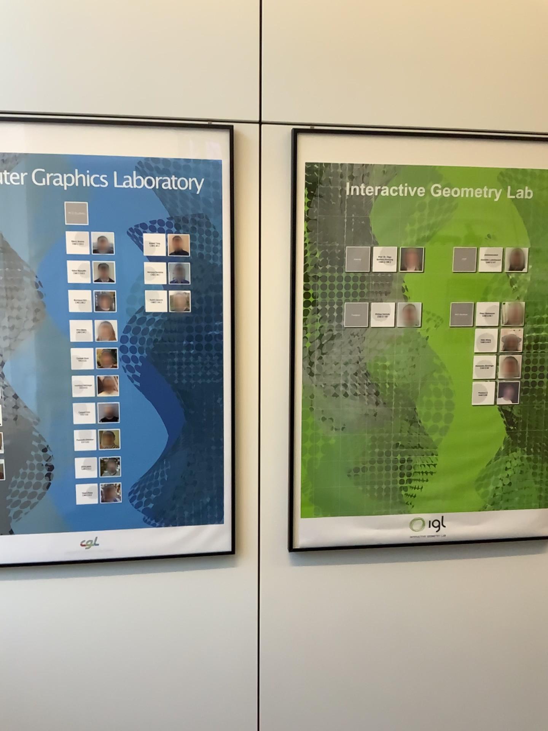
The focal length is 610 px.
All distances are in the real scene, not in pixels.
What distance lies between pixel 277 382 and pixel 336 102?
0.85 metres

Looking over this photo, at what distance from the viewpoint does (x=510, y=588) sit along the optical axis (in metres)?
2.09

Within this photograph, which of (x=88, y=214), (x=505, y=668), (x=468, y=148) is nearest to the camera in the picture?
(x=88, y=214)

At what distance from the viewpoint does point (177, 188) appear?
1751 millimetres

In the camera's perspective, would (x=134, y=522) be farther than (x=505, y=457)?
No

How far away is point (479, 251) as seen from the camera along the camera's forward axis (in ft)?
6.21

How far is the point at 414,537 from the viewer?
1.99 meters

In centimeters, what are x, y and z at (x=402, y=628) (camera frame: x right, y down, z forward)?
(44, 91, 206)

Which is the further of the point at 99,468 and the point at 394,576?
the point at 394,576

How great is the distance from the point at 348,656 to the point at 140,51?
1993 millimetres

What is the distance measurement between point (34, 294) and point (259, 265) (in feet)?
2.16

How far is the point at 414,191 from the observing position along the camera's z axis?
6.05 feet

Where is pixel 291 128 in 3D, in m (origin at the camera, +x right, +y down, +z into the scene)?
(0.05, -0.67, 1.79)

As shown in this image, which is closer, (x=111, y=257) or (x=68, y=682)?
(x=111, y=257)

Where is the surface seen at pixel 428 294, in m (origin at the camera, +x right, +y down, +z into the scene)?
(0.48, -0.20, 1.89)

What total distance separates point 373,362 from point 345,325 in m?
0.15

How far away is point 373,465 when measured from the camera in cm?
194

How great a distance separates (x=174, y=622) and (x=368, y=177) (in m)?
1.51

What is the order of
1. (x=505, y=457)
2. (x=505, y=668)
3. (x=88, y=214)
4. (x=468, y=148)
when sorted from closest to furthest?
(x=88, y=214)
(x=468, y=148)
(x=505, y=457)
(x=505, y=668)

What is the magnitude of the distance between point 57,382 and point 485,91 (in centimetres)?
155

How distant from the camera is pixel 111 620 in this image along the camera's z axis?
1916 millimetres

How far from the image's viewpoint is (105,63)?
1702mm

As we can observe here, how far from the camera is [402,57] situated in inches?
71.2
